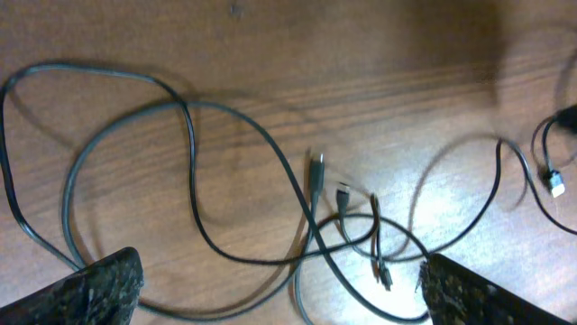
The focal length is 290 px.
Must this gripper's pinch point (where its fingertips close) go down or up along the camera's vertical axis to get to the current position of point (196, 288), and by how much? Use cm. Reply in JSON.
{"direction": "down", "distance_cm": 6.4}

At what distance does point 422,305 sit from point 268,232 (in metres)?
0.181

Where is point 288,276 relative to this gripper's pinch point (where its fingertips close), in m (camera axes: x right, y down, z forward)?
(0.000, 0.062, 0.151)

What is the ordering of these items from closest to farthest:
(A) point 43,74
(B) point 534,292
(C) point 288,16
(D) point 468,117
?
(A) point 43,74 → (C) point 288,16 → (D) point 468,117 → (B) point 534,292

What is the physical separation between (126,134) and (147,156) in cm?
2.0

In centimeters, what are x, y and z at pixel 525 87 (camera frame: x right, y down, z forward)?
(24.0, -7.7, 29.4)

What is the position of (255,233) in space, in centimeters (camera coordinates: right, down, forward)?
(-2.7, 5.6, 23.5)

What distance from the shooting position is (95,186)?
200mm

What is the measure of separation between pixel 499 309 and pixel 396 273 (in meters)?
0.232

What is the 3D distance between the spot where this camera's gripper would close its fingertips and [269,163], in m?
0.141

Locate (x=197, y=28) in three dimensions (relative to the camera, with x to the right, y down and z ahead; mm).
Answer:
(-65, -95, 206)

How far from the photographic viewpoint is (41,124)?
0.614 feet

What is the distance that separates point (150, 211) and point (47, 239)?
67 mm

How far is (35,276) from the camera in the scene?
196 mm

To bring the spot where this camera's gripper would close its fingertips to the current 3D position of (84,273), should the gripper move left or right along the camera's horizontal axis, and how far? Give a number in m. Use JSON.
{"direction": "left", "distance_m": 0.050}

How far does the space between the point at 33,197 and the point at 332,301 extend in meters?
0.241

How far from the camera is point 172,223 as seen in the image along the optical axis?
0.217 metres

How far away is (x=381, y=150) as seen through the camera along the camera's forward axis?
0.845 feet

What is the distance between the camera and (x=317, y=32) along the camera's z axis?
0.230m

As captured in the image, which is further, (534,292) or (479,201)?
(534,292)

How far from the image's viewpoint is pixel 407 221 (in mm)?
274

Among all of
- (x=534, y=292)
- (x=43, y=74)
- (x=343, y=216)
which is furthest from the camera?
(x=534, y=292)

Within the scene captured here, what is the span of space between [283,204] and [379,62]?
0.144m

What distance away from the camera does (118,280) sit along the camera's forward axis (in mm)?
80

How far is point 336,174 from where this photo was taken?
0.815 feet

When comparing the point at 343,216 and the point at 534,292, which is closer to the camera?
the point at 343,216

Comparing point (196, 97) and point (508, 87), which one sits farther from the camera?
point (508, 87)
